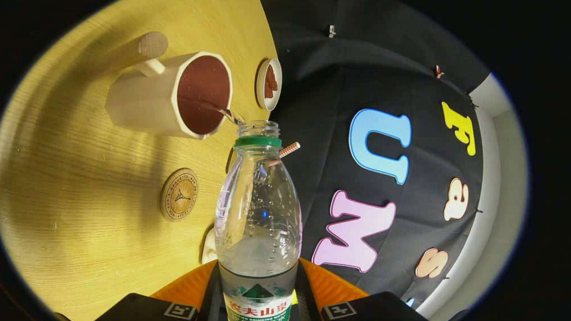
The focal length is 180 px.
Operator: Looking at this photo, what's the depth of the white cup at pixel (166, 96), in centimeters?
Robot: 8.8 centimeters
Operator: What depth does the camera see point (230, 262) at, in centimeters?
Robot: 9.2 centimeters
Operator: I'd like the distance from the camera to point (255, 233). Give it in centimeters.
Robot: 9.5 centimeters
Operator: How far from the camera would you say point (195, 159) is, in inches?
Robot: 11.3 inches
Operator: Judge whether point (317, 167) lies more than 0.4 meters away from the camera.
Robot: yes
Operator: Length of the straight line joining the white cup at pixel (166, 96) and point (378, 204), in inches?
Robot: 28.7 inches
